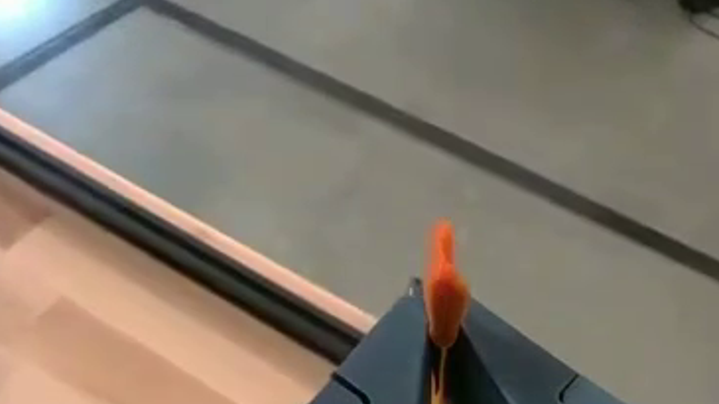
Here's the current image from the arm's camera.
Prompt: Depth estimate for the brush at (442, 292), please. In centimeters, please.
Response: About 9.1 centimeters.

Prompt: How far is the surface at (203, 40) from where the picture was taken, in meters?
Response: That's 1.935 meters.

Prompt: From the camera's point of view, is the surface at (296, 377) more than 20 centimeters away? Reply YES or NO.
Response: YES.

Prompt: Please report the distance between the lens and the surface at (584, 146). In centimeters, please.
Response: Estimated at 182.7 centimeters.

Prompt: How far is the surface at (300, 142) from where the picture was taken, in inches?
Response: It's 67.1 inches away.

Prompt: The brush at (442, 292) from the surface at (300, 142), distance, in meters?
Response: 1.630 meters

